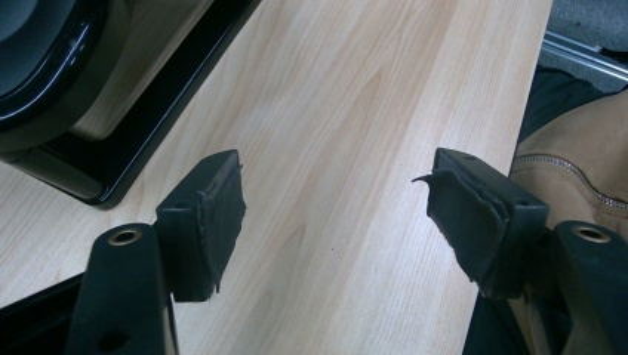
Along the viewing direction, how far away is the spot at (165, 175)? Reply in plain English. The distance between the lens and the spot at (165, 175) is 235 millimeters.
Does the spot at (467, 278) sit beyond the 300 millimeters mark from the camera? No
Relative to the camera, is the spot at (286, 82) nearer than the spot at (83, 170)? No
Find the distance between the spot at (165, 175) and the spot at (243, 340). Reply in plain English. The spot at (165, 175) and the spot at (243, 340) are 128 millimeters apart.
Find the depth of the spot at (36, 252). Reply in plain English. The distance between the lens and the spot at (36, 252) is 215 millimeters.
